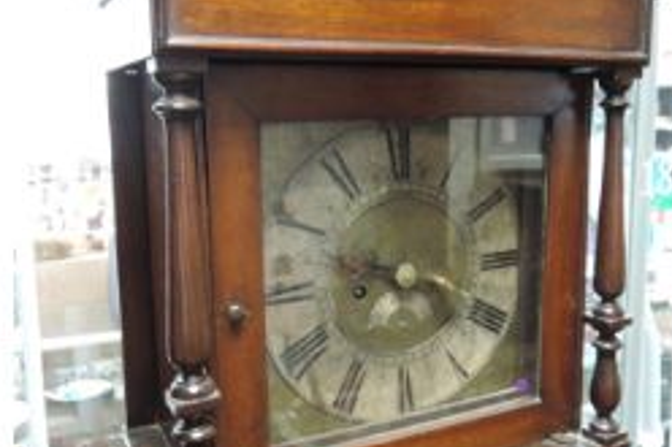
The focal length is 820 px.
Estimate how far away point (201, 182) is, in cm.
65.6
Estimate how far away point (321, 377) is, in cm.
76.0
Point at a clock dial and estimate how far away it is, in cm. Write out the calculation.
Pixel: (394, 274)
Edges: (383, 426), (405, 123)
Span in the image = sqrt((405 - 383)^2 + (426 - 123)^2) = 304 px
Physical span: about 29.1 cm
Distance from the camera = focal length * physical span / span in the image = 820 * 29.1 / 304 = 78.5 cm
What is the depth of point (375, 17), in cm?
67.8
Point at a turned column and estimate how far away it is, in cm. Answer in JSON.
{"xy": [191, 310], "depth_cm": 65.3}
